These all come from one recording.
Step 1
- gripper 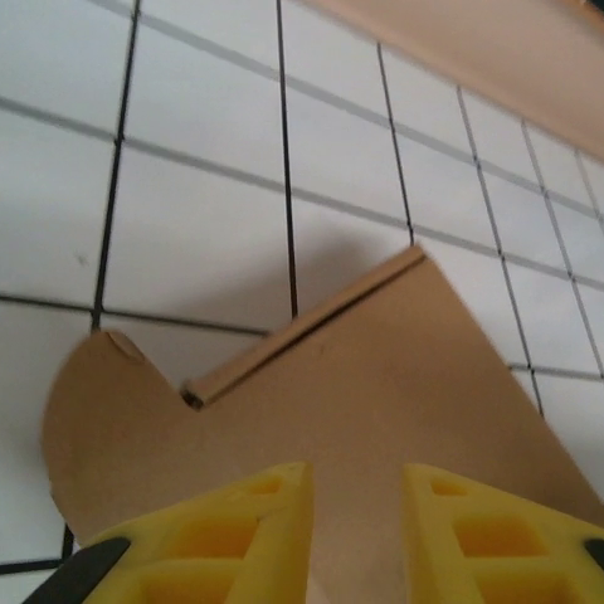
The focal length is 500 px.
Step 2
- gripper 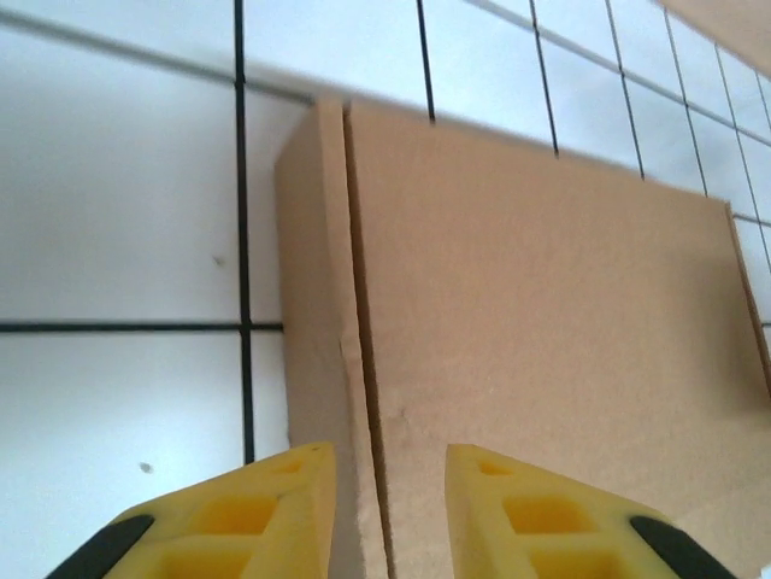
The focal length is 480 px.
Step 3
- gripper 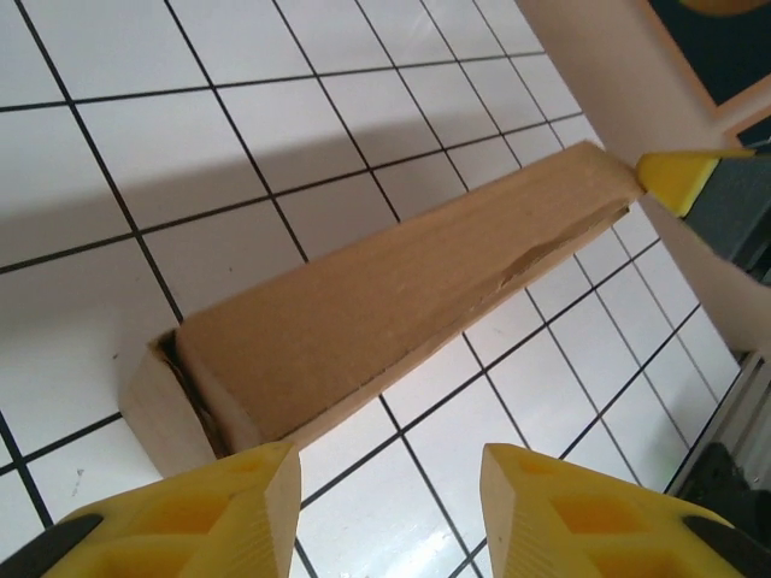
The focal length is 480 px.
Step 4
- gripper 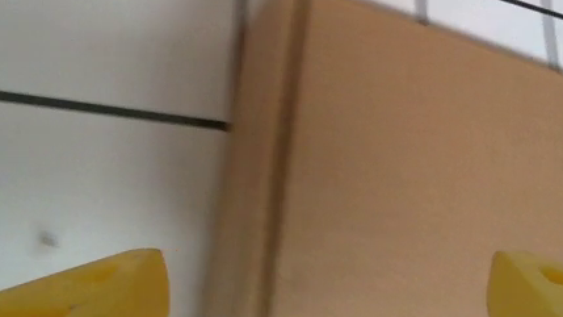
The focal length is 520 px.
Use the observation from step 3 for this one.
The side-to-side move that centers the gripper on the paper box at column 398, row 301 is 0.3 cm right.
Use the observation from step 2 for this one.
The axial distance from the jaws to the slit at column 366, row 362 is 4.8 cm.
